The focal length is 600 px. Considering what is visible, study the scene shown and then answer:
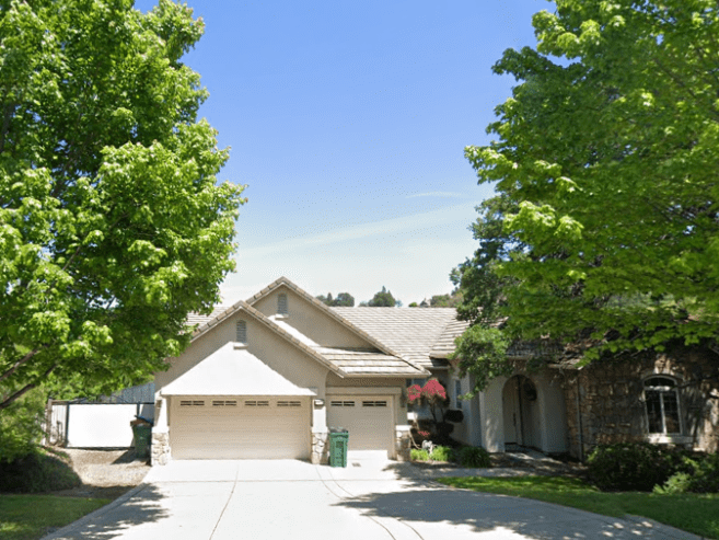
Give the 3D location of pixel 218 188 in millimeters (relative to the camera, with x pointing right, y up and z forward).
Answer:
(-2562, 1461, 10784)

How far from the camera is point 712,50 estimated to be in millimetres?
10537

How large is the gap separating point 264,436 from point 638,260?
13.4 meters

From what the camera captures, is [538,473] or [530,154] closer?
[530,154]

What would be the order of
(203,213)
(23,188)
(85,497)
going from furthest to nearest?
(85,497) → (203,213) → (23,188)

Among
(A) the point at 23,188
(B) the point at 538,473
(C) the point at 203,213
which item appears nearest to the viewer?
(A) the point at 23,188

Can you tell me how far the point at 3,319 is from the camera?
8505mm

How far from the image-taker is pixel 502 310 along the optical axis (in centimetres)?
1311

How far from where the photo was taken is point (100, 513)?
11743 mm

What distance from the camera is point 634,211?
10363 mm

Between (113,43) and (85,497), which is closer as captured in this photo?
(113,43)

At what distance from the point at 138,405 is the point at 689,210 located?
2083cm

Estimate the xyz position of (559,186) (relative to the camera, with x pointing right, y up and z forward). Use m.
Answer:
(3.35, 1.39, 10.14)

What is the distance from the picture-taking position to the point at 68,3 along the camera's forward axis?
32.7 feet

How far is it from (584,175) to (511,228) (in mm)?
1689

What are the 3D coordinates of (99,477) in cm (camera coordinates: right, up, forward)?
(-740, -587, 1672)

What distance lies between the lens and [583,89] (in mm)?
10507

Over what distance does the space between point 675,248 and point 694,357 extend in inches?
438

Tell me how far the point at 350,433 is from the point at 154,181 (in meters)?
13.2

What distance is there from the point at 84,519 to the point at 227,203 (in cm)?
654

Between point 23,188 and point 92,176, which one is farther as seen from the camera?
point 92,176

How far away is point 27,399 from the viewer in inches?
605

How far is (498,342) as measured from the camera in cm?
1833
